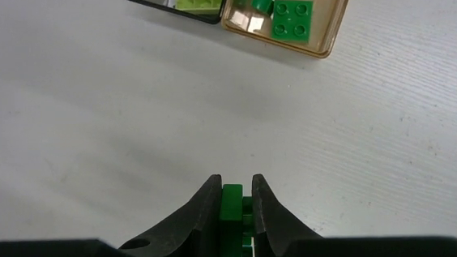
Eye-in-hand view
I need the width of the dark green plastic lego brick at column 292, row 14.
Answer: Maybe 3.0 cm.
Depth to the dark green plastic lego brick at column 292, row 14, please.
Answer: The depth is 25.7 cm.
